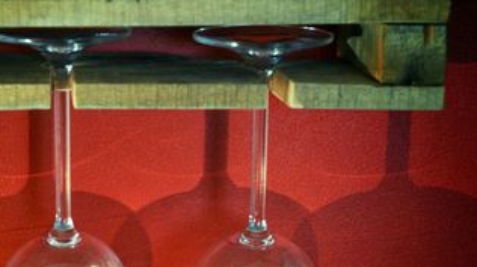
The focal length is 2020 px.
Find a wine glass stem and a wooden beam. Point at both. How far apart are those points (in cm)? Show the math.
Wine glass stem: at (62, 157), depth ≈ 109.6 cm
Wooden beam: at (166, 83), depth ≈ 105.0 cm
Gap across the image ≈ 6.7 cm
Depth gap = 109.6 − 105.0 = 4.6 cm
Total distance = √(gap across the image² + depth gap²) = √(6.7² + 4.6²) = 8.1 cm
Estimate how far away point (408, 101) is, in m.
1.062
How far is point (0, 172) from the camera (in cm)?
119.7
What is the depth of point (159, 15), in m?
1.028
